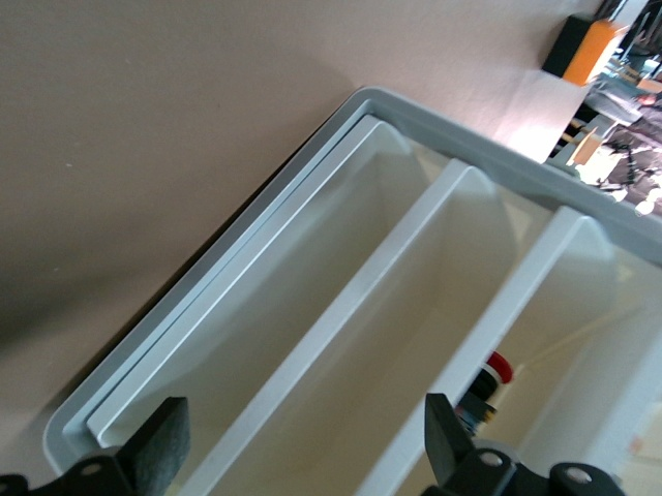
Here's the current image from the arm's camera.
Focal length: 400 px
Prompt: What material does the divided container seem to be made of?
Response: Plastic

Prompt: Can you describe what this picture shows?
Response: A robot's dark gripper is over a pale container with long compartments, one holding a small item with a red end, on a plain brownish surface with clutter in the top right corner.

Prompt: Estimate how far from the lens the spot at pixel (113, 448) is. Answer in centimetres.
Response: 12.0 cm

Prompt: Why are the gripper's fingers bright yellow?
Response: They aren't yellow; they're black.

